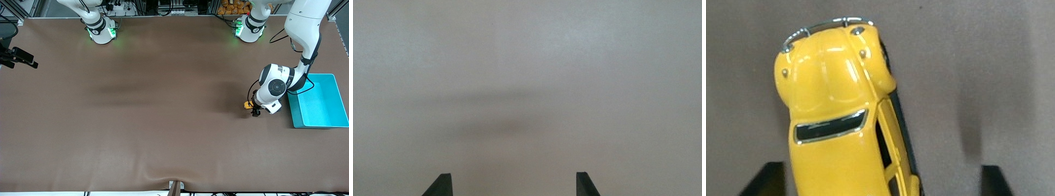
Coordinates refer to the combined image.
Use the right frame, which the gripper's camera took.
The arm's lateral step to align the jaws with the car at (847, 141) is 0.01 meters to the left.
